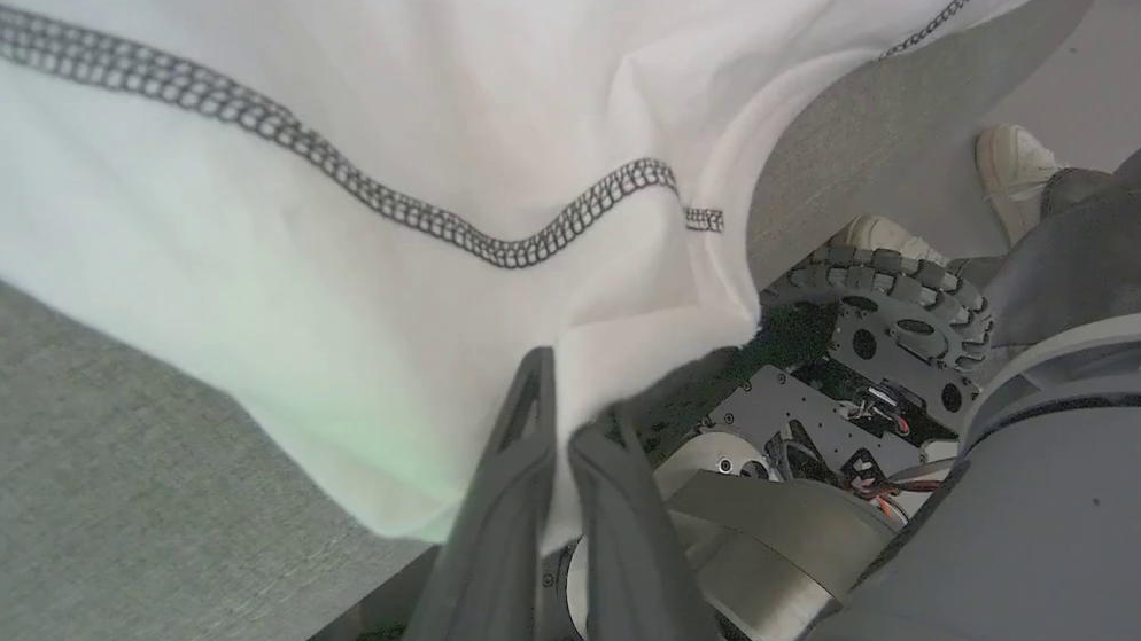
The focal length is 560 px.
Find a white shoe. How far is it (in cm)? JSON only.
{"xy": [1017, 165], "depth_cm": 77.6}
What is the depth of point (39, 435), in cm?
10.3
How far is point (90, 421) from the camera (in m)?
0.11
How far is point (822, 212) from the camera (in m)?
0.23
